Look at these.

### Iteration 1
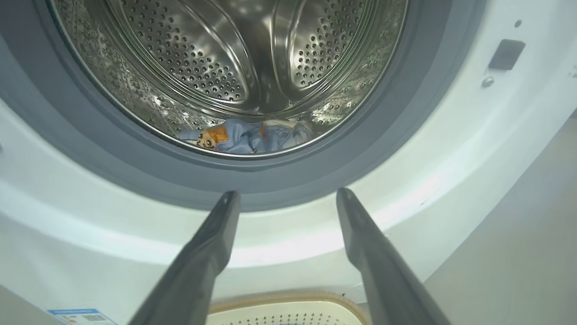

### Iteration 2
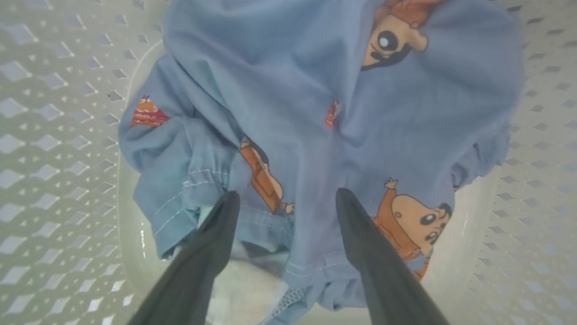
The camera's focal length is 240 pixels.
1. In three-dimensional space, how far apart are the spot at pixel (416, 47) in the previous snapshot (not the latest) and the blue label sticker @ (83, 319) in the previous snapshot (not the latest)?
The distance from the spot at pixel (416, 47) in the previous snapshot (not the latest) to the blue label sticker @ (83, 319) in the previous snapshot (not the latest) is 20.3 inches.
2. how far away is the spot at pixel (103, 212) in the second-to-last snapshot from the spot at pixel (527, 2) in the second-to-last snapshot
The distance of the spot at pixel (527, 2) in the second-to-last snapshot from the spot at pixel (103, 212) in the second-to-last snapshot is about 14.2 inches.
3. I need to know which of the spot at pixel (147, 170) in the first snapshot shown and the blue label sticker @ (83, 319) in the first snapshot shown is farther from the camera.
Checking the spot at pixel (147, 170) in the first snapshot shown against the blue label sticker @ (83, 319) in the first snapshot shown, the farther from the camera turns out to be the blue label sticker @ (83, 319) in the first snapshot shown.
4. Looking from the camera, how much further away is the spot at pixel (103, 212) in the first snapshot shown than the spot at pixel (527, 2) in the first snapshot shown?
Depth-wise, the spot at pixel (103, 212) in the first snapshot shown exceeds the spot at pixel (527, 2) in the first snapshot shown by 2.7 inches.
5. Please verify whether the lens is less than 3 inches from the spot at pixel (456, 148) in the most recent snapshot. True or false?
false
